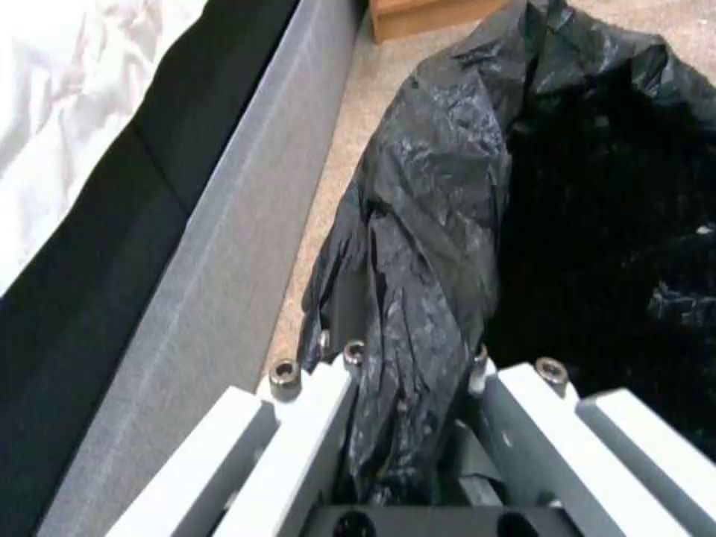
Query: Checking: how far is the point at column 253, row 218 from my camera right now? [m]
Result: ~0.513 metres
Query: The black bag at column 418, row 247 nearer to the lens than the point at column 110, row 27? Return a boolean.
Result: true
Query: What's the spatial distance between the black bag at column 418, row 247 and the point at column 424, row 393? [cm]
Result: ~3.0 centimetres
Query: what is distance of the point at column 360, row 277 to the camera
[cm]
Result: ~11.3 centimetres
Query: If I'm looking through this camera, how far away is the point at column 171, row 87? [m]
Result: ~0.414 metres
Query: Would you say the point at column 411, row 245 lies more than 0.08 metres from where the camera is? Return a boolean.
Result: true
